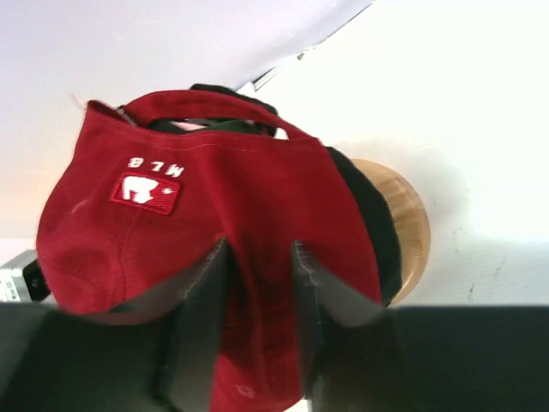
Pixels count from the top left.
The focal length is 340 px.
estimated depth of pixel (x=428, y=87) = 11.9 in
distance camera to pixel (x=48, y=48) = 14.0 in
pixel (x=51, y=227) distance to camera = 5.8 in
